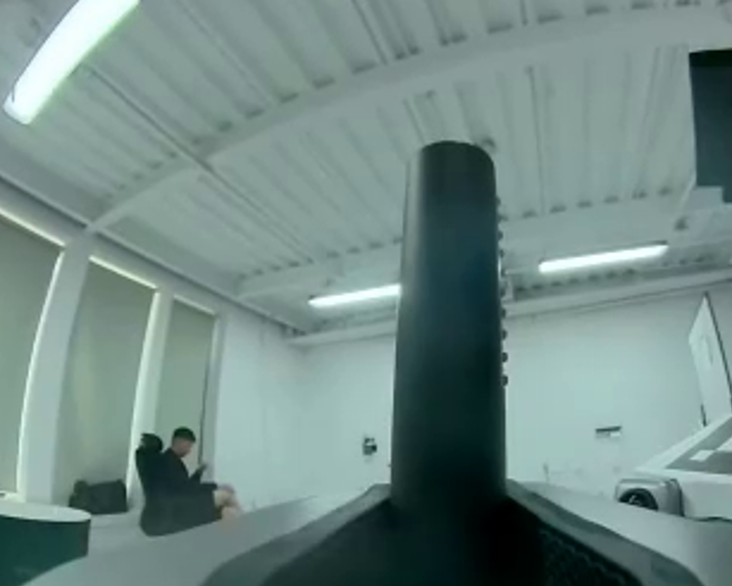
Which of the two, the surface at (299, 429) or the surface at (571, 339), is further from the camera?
Farther: the surface at (299, 429)
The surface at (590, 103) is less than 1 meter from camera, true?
No
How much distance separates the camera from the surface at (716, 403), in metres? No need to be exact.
1.7 meters from the camera.
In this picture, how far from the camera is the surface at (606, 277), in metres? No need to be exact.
Around 3.9 meters.
